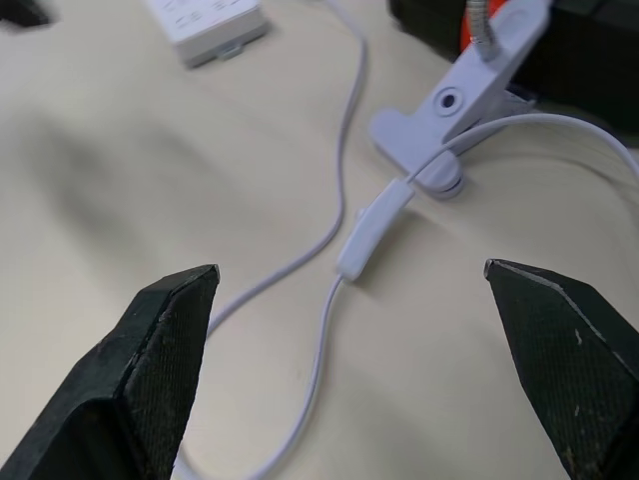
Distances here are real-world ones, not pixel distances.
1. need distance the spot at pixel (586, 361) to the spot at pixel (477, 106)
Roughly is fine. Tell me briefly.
Straight line: 19 cm.
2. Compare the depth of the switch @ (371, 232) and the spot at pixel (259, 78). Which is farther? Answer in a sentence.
It's the spot at pixel (259, 78).
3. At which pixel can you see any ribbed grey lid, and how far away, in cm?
I can't tell, because I don't see any ribbed grey lid.
